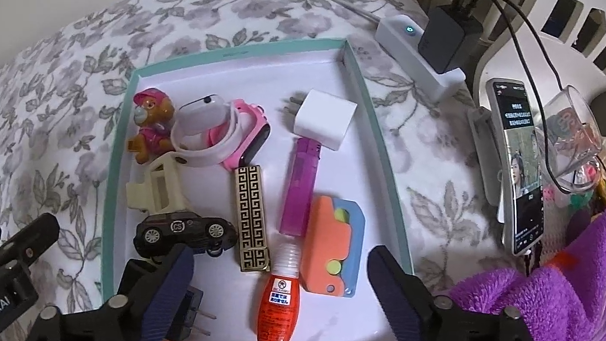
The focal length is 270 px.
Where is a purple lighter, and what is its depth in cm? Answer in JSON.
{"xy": [301, 189], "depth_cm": 20.5}
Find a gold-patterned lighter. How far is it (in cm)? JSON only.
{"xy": [253, 215], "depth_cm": 19.2}
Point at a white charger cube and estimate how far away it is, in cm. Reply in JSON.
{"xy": [325, 118], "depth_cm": 20.8}
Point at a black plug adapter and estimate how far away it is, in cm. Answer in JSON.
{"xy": [188, 311], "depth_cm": 14.4}
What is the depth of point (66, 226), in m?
0.215
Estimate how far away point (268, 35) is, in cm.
29.1
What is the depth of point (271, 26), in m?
0.298
